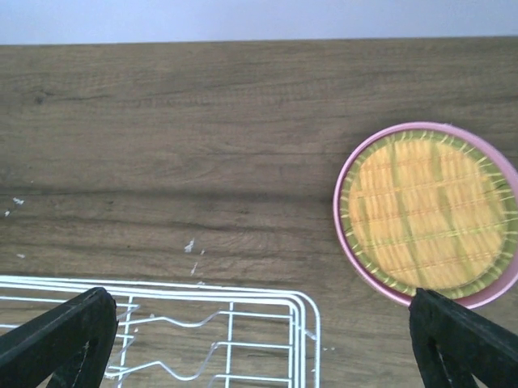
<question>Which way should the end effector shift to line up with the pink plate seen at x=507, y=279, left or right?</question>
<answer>right</answer>
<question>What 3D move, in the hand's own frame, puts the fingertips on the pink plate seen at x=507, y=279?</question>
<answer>right 239 millimetres, then down 132 millimetres, then forward 171 millimetres</answer>
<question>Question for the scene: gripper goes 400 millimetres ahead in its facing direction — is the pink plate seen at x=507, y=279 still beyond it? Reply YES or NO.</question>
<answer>NO</answer>
